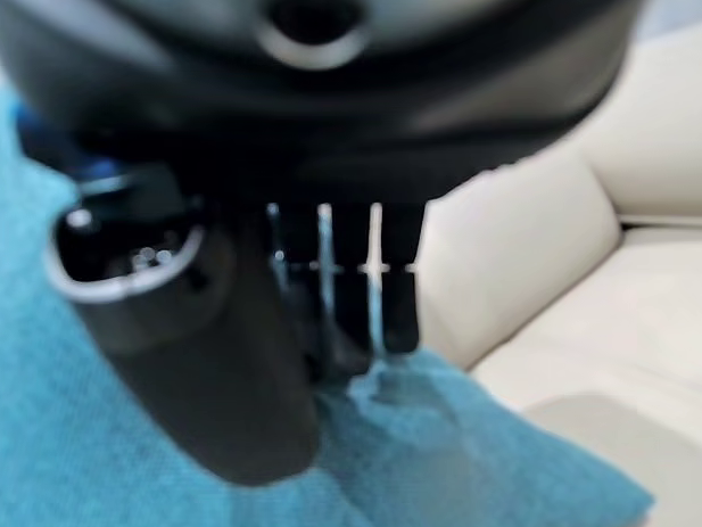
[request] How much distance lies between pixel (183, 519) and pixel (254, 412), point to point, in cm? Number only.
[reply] 4.9
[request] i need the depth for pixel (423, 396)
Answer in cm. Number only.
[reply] 11.9
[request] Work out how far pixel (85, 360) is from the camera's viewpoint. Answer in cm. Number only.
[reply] 9.0
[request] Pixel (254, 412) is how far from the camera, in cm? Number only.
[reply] 6.9
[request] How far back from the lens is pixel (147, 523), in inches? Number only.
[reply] 3.4
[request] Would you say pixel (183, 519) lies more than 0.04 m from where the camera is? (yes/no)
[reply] yes
